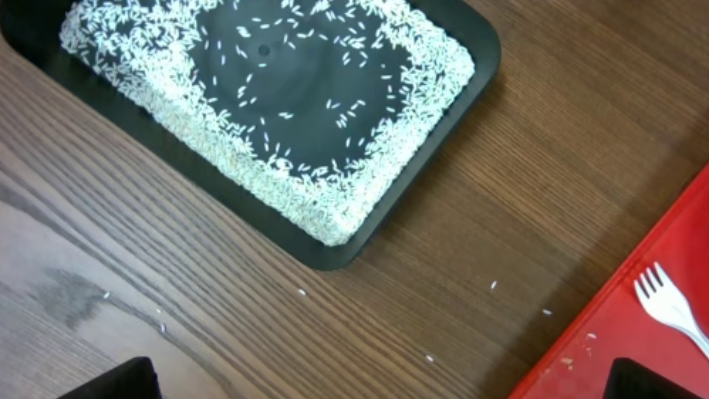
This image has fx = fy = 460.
### distance from camera to the point at [689, 108]? In inches, please.
11.9

### Determine whether the point at [658, 46] is positioned at a distance of less than 5.6in from the camera.
No

### What is the distance between the camera and the point at [13, 196]? In inches, please.
13.9

